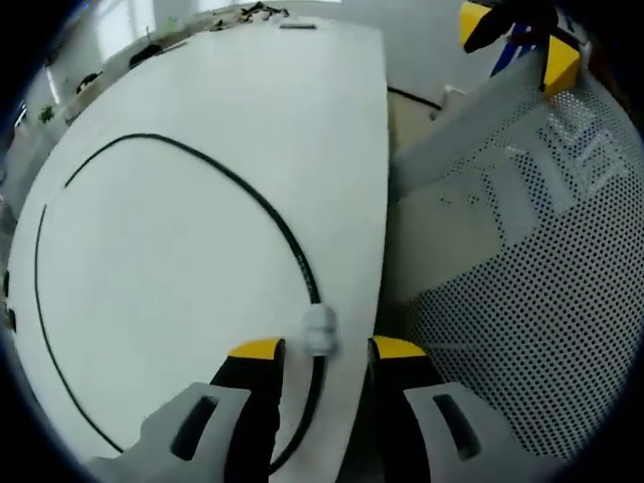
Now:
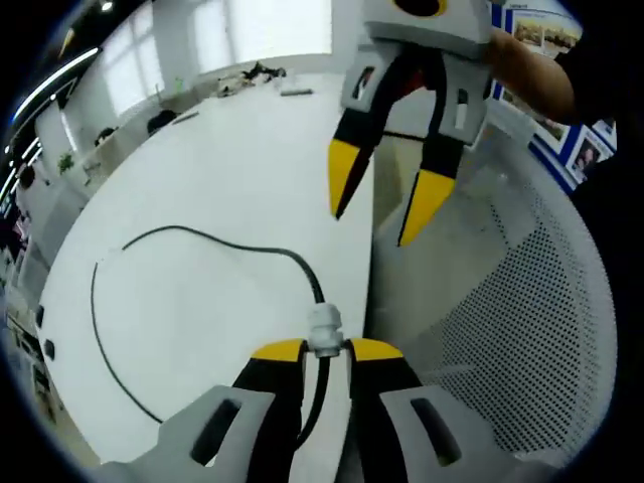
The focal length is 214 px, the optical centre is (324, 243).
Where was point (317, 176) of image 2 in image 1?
[316, 85]
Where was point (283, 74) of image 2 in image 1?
[285, 15]
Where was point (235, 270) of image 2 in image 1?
[179, 188]
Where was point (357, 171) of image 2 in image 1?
moved
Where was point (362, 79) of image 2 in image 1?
moved
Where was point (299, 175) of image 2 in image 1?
[292, 82]
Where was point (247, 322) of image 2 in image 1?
[181, 273]
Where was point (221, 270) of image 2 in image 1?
[160, 190]
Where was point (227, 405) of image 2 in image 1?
on the gripper
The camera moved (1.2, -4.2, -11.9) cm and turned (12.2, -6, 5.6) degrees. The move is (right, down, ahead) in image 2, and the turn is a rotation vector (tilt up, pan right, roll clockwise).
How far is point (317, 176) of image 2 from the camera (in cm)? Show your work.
In image 1: (316, 85)
Lens distortion: too large to triangulate
Depth ≈ 43.2 cm
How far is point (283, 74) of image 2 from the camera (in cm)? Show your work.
In image 1: (285, 15)
Lens distortion: too large to triangulate
Depth ≈ 115.7 cm
